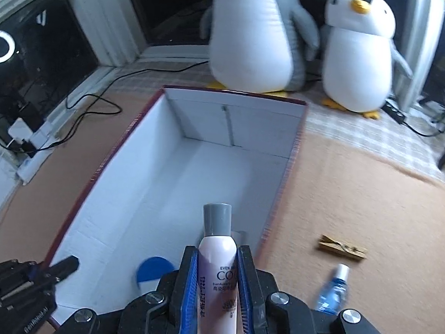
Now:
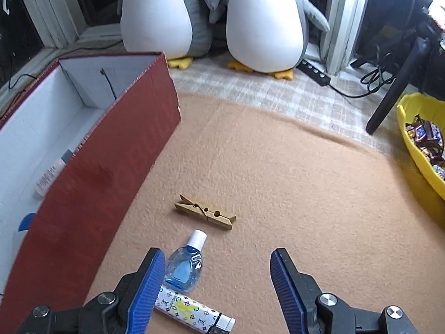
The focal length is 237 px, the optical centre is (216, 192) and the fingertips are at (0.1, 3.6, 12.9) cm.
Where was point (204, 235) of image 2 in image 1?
[347, 268]
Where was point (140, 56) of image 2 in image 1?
[280, 101]
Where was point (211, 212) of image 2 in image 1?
[350, 248]
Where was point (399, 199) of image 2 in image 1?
out of view
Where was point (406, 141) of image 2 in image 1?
out of view
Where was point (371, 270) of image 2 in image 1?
out of view
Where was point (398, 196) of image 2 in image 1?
out of view
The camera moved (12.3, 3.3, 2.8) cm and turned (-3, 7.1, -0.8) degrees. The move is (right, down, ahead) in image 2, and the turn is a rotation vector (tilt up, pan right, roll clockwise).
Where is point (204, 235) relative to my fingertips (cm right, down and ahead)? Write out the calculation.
In image 1: (347, 268)
Lens distortion: too large to triangulate
Depth by eye ≈ 21.1 cm
Right of the camera = (x − centre x) × depth ÷ focal length = (204 − 216) × 21.1 ÷ 237 = -1.1 cm
Down from the camera = (y − centre y) × depth ÷ focal length = (235 − 192) × 21.1 ÷ 237 = 3.8 cm
From the fingertips = (right, down, depth) − fingertips = (-1.1, 3.8, 21.1) − (0.1, 3.6, 12.9) = (-1.2, 0.2, 8.2) cm
Between the fingers? no
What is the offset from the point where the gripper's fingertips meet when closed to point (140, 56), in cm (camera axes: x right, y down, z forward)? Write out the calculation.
In image 1: (280, 101)
Lens distortion: too large to triangulate
Depth by eye ≈ 21.0 cm
Right of the camera ≈ -8.0 cm
Down from the camera ≈ -14.3 cm
From the fingertips = (right, down, depth) − fingertips = (-8.0, -14.3, 21.0) − (0.1, 3.6, 12.9) = (-8.1, -17.9, 8.1) cm
Between the fingers? no
